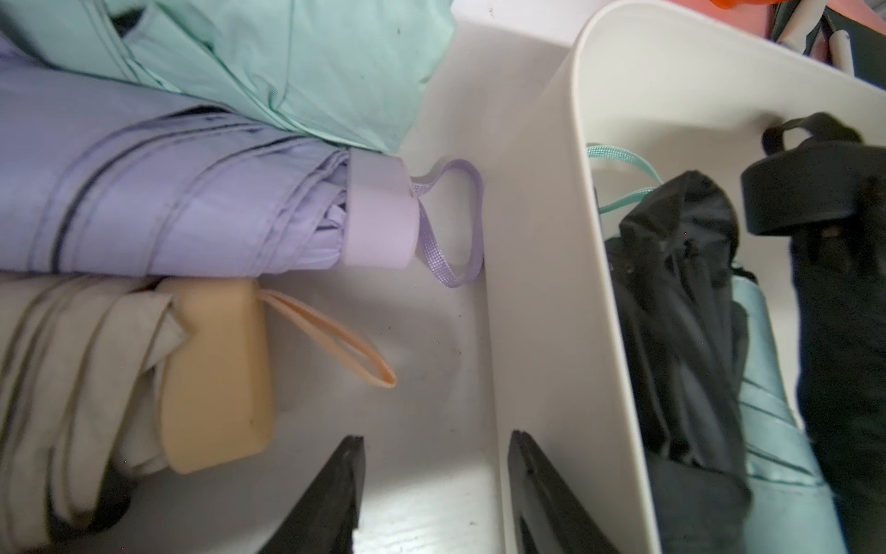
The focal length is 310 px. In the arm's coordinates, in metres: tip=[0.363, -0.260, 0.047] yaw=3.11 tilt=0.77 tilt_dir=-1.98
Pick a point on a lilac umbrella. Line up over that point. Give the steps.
Lilac umbrella: at (167, 192)
Going straight down, the gripper lands at: (408, 422)
Gap right in the image ≈ -0.071 m
Gap up in the image ≈ 0.060 m
Image right, in the arm's axes = (cos(yaw), sin(yaw)) = (cos(3.11), sin(3.11)) = (-1.000, 0.032)
Image up, in the arm's axes = (-sin(yaw), cos(yaw)) = (-0.032, -1.000)
Move = gap right × image right + gap up × image up = -0.071 × (-1.000, 0.032) + 0.060 × (-0.032, -1.000) = (0.069, -0.062) m
New position = tip + move = (0.363, -0.260) + (0.069, -0.062) = (0.432, -0.322) m
Distance to move = √(0.069² + (-0.062)²) = 0.093 m
Already lined up (within 0.02 m)? 0.093 ≥ 0.02, so no
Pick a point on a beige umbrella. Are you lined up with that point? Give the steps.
Beige umbrella: at (206, 375)
Going straight down, the gripper lands at: (408, 422)
Gap right in the image ≈ -0.065 m
Gap up in the image ≈ 0.021 m
Image right, in the arm's axes = (cos(yaw), sin(yaw)) = (cos(3.11), sin(3.11)) = (-1.000, 0.032)
Image up, in the arm's axes = (-sin(yaw), cos(yaw)) = (-0.032, -1.000)
Move = gap right × image right + gap up × image up = -0.065 × (-1.000, 0.032) + 0.021 × (-0.032, -1.000) = (0.064, -0.023) m
New position = tip + move = (0.363, -0.260) + (0.064, -0.023) = (0.427, -0.283) m
Distance to move = √(0.064² + (-0.023)²) = 0.068 m
Lined up (within 0.02 m)? 0.068 ≥ 0.02, so no
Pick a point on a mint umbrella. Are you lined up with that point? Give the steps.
Mint umbrella: at (288, 62)
Going straight down, the gripper lands at: (408, 422)
Gap right in the image ≈ -0.050 m
Gap up in the image ≈ 0.099 m
Image right, in the arm's axes = (cos(yaw), sin(yaw)) = (cos(3.11), sin(3.11)) = (-1.000, 0.032)
Image up, in the arm's axes = (-sin(yaw), cos(yaw)) = (-0.032, -1.000)
Move = gap right × image right + gap up × image up = -0.050 × (-1.000, 0.032) + 0.099 × (-0.032, -1.000) = (0.047, -0.101) m
New position = tip + move = (0.363, -0.260) + (0.047, -0.101) = (0.410, -0.361) m
Distance to move = √(0.047² + (-0.101)²) = 0.111 m
Lined up (within 0.02 m)? 0.111 ≥ 0.02, so no
